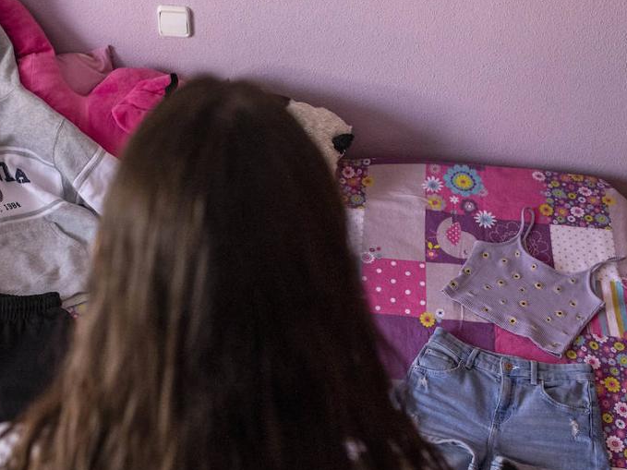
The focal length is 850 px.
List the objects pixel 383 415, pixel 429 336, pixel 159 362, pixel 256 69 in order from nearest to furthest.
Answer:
pixel 159 362 → pixel 383 415 → pixel 429 336 → pixel 256 69

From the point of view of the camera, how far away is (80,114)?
1.94 m

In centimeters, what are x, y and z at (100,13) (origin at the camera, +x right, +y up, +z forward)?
(-50, 52, 200)

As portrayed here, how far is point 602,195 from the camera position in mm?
2051

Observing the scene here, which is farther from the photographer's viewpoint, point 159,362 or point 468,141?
point 468,141

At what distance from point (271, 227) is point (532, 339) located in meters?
1.23

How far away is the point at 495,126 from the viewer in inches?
82.5

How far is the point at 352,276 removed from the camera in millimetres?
709

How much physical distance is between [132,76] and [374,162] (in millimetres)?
617

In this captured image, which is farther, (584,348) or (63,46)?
(63,46)

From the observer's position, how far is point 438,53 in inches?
77.8

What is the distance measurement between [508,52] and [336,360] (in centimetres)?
142

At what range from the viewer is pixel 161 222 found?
60cm

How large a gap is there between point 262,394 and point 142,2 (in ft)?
4.92

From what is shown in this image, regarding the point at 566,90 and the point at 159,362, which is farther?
the point at 566,90

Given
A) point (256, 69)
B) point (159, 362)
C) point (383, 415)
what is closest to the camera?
point (159, 362)

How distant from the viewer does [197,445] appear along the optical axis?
660 mm

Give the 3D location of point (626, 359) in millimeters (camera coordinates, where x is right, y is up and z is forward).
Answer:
(621, -249, 1737)

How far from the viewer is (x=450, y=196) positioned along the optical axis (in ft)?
6.62

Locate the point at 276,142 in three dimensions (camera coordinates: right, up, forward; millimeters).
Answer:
(-27, 67, 626)

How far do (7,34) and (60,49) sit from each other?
150 millimetres

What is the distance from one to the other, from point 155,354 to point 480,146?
64.1 inches

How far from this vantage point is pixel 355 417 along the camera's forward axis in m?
0.74
